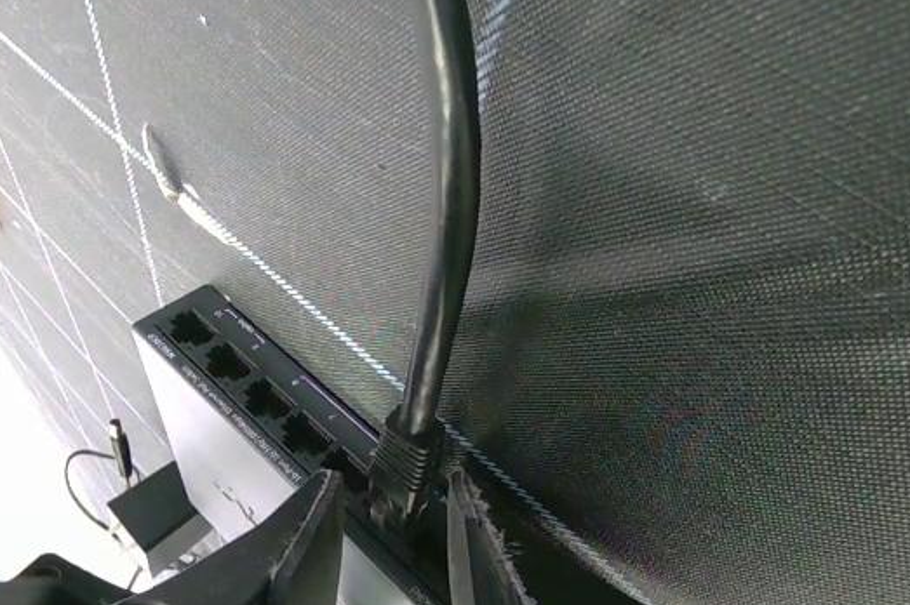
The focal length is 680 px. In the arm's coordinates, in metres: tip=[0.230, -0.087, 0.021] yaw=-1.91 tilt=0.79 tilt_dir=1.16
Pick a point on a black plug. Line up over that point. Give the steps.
Black plug: pixel (408, 468)
Where the gripper would land: (393, 484)
Offset right in the image ≈ 0.007 m
Offset up in the image ≈ 0.013 m
Image right, in the arm's axes = (cos(yaw), sin(yaw)) = (cos(-1.91), sin(-1.91)) = (-0.333, -0.943)
Image up, in the arm's axes = (-sin(yaw), cos(yaw)) = (0.943, -0.333)
Move = offset right × image right + offset up × image up = 0.007 × (-0.333, -0.943) + 0.013 × (0.943, -0.333) = (0.010, -0.011) m
Target = tip + move = (0.230, -0.087) + (0.010, -0.011) = (0.240, -0.098) m
Length of the move = √(0.010² + (-0.011)²) = 0.015 m
Lined up before the move (within 0.02 m)? 0.015 < 0.02, so yes
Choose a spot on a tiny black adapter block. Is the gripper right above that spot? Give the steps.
Tiny black adapter block: pixel (160, 508)
Where the gripper would land: (393, 484)
Offset right in the image ≈ -0.152 m
Offset up in the image ≈ -0.158 m
Image right, in the arm's axes = (cos(yaw), sin(yaw)) = (cos(-1.91), sin(-1.91)) = (-0.333, -0.943)
Image up, in the arm's axes = (-sin(yaw), cos(yaw)) = (0.943, -0.333)
Move = offset right × image right + offset up × image up = -0.152 × (-0.333, -0.943) + (-0.158) × (0.943, -0.333) = (-0.098, 0.196) m
Target = tip + move = (0.230, -0.087) + (-0.098, 0.196) = (0.132, 0.109) m
Length of the move = √((-0.098)² + 0.196²) = 0.219 m
Lined up (within 0.02 m)? 0.219 ≥ 0.02, so no
